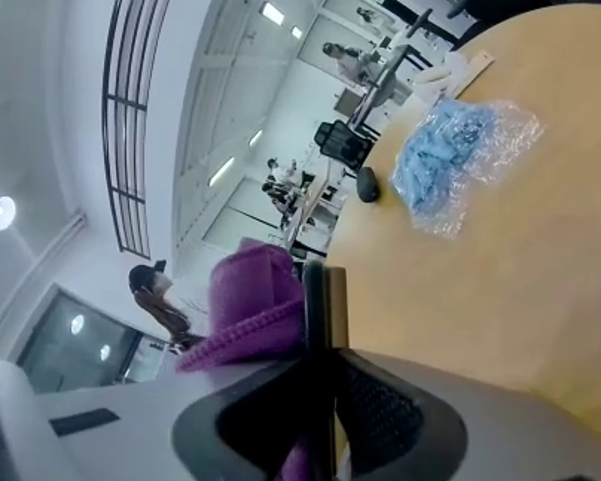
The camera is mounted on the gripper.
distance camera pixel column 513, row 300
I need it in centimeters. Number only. 18.1
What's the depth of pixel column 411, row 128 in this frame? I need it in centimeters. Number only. 53.8
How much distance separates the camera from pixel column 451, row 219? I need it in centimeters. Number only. 30.9
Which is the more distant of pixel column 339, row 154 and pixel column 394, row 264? pixel column 339, row 154
